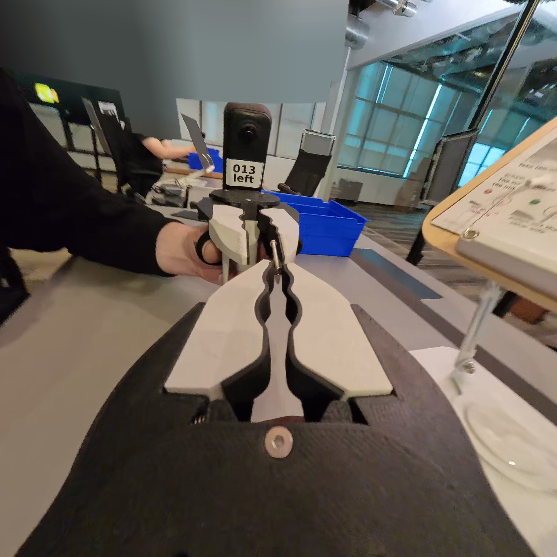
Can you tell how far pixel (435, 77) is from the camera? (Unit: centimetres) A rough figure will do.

474 centimetres

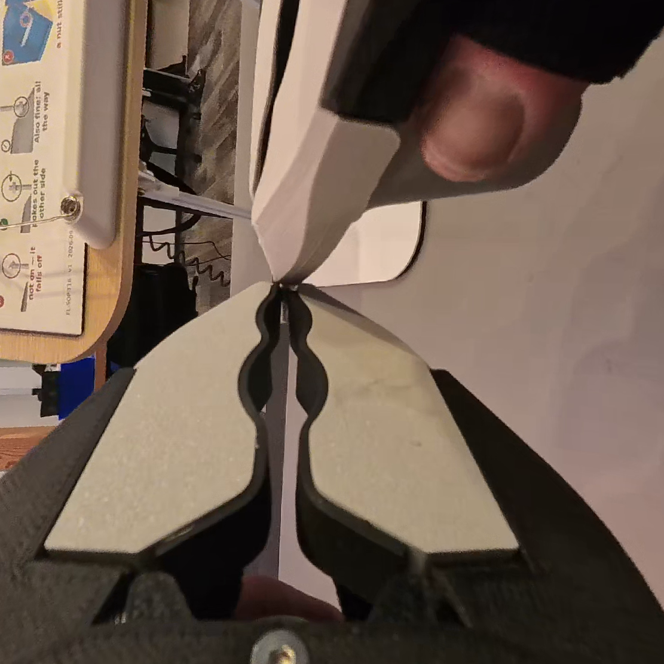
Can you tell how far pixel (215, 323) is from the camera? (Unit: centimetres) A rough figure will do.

11 centimetres

